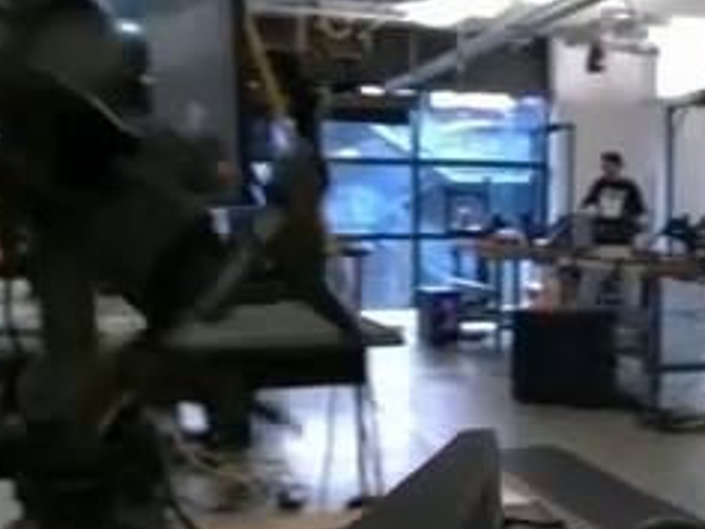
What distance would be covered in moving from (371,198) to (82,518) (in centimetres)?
531.9

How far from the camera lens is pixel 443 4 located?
5773mm

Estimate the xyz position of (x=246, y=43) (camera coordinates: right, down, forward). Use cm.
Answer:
(-11.4, -25.3, 116.5)

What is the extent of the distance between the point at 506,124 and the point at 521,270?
0.91 metres

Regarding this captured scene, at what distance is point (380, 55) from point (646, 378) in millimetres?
2525

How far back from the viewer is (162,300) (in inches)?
19.96

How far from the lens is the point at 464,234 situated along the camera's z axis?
19.437 feet

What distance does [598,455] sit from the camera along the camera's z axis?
4.32m

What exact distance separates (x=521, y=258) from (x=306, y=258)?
5248mm

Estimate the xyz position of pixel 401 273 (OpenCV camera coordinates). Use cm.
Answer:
(32.6, 5.6, 602.7)

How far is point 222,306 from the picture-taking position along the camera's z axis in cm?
50.9

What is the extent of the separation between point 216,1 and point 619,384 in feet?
15.13

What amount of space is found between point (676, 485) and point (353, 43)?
3.30 metres

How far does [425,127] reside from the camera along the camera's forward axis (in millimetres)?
5966

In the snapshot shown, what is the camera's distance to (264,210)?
517 mm

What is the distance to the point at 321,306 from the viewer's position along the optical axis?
20.25 inches

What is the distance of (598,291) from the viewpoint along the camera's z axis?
554.6cm

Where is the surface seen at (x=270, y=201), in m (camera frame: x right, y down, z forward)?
(-0.039, -0.032, 0.514)
